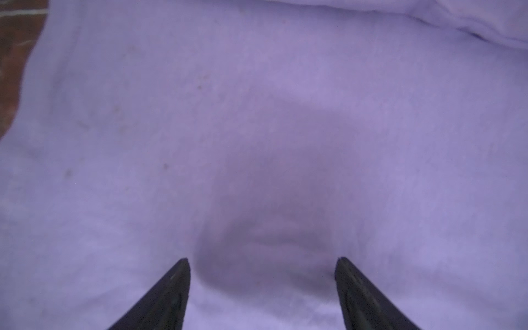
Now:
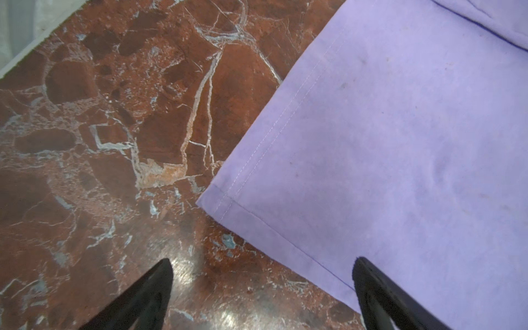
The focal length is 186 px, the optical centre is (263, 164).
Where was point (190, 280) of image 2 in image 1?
out of view
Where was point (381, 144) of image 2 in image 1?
[136, 232]
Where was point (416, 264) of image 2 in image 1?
out of view
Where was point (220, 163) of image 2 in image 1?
out of view
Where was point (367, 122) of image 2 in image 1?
[112, 210]
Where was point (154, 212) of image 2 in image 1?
out of view
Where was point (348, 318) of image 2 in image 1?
out of view
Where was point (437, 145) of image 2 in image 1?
[207, 206]
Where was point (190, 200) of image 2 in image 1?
out of view
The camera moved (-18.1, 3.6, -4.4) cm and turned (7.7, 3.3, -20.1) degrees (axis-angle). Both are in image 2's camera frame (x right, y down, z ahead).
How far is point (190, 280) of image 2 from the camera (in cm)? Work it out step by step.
Same point in image 1: out of view, so can't triangulate
Estimated depth ≈ 12.4 cm
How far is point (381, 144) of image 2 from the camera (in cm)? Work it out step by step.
Same point in image 1: (136, 232)
Lens distortion: small
With the camera's turn undone = (136, 232) rotated by (-7.7, -3.3, 20.1) degrees = (92, 210)
Disparity in x = 92 - 381 = -289 px
Pixels from centre = 92 - 263 = -171 px
Depth = (focal length * move right - pixels from centre * move ahead) / disparity = (186 * (-18.1) - (-171) * (-4.4)) / (-289) = (-3366.6 - 752.4) / (-289) = -4119 / (-289) = 14.3 cm
